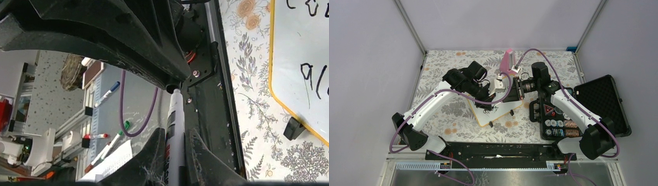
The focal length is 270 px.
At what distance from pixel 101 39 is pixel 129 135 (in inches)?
19.92

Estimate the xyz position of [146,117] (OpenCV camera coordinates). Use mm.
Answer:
(-42, 58, 638)

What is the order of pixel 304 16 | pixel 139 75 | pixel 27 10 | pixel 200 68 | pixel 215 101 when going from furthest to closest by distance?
pixel 200 68, pixel 215 101, pixel 304 16, pixel 139 75, pixel 27 10

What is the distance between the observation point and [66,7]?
0.117 meters

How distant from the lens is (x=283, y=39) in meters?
0.296

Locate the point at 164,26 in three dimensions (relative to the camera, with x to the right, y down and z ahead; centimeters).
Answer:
(0.0, -4.8, 19.7)

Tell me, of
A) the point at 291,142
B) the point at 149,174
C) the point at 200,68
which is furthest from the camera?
the point at 200,68

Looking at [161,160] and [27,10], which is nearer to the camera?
[161,160]

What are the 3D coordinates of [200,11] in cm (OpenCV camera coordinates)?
(7.9, -17.7, 58.7)

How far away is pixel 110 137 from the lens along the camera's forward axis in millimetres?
748

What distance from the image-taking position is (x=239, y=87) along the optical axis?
1.483ft

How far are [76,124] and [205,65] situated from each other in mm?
585

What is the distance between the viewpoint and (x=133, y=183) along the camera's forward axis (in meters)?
0.074

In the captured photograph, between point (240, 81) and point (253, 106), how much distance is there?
0.176 feet

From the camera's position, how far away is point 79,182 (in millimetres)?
34

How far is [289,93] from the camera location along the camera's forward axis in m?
0.326

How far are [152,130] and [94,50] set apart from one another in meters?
0.456

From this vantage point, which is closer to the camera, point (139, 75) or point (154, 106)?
point (139, 75)

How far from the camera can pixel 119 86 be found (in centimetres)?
78.8

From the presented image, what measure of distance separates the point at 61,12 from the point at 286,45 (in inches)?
9.92

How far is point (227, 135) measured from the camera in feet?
1.448

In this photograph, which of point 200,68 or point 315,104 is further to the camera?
point 200,68

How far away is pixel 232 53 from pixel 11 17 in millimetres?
414
